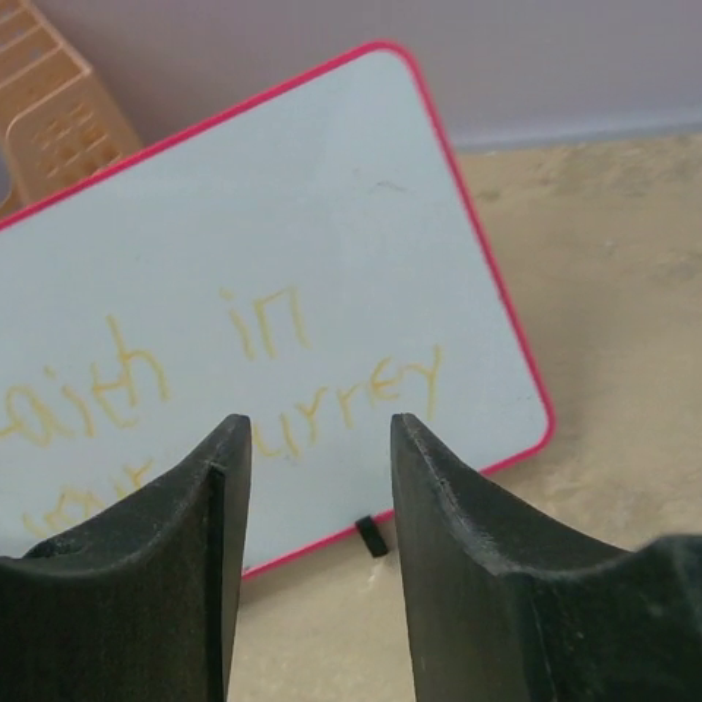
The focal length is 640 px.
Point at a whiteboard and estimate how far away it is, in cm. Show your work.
Position in the image: (258, 278)
Edge pixels: (114, 168), (295, 553)
Span in pixels = √((295 − 114)² + (553 − 168)²) = 425 px
Actual span ≈ 29.4 cm
Depth = focal length × actual span / span in pixels = 640 × 29.4 / 425 = 44.3 cm
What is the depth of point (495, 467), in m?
0.460
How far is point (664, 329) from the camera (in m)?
0.507
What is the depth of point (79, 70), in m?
0.498
